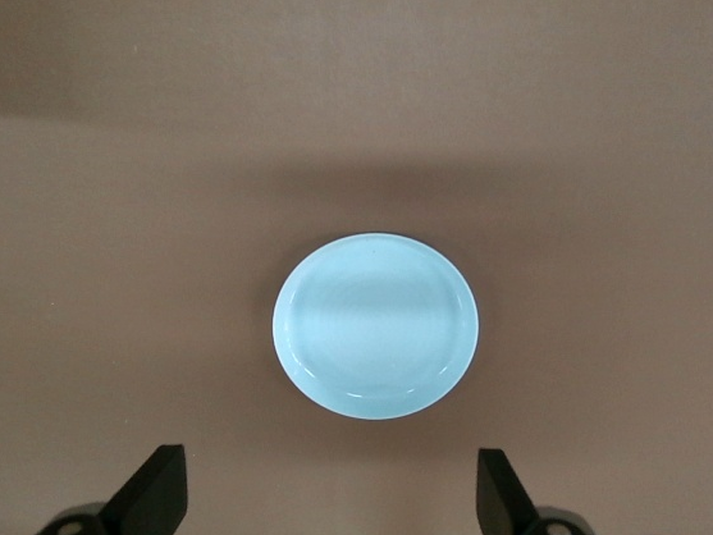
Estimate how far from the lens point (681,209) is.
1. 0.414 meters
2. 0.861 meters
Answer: 1.
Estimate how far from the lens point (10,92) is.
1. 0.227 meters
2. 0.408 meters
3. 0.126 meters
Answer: 2.
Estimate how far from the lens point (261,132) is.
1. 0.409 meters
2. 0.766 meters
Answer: 1.
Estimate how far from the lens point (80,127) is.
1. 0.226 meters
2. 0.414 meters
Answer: 2.
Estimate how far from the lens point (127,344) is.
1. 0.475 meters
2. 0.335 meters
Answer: 1.
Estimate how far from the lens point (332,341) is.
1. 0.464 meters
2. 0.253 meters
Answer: 1.
